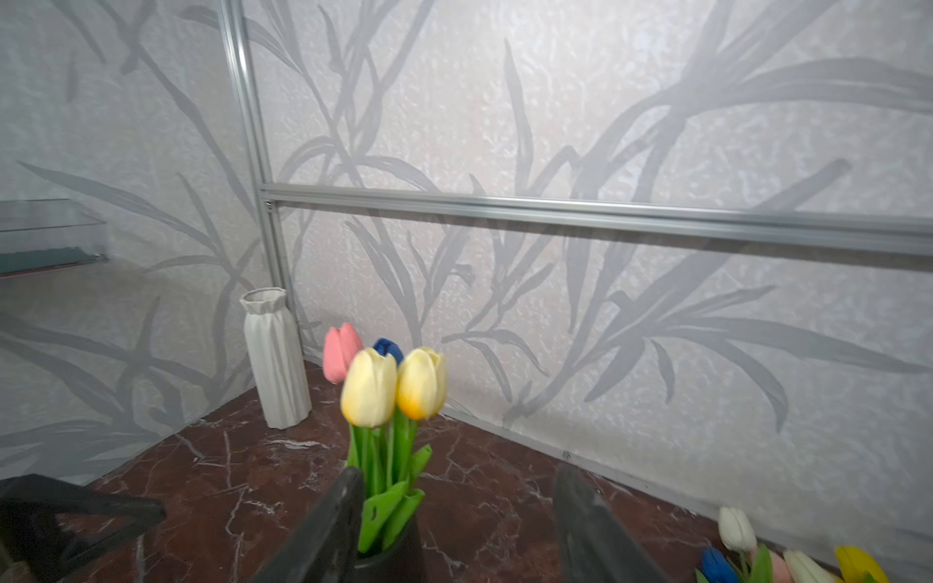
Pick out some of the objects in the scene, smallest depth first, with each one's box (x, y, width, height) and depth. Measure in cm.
yellow tulip: [341, 348, 56, 80]; 19.6 cm
yellow tulip: [397, 347, 50, 73]; 20.7 cm
pink tulip: [323, 323, 40, 61]; 26.8 cm
yellow tulip: [718, 507, 40, 44]; 40.2 cm
white ceramic vase: [241, 287, 70, 142]; 56.6 cm

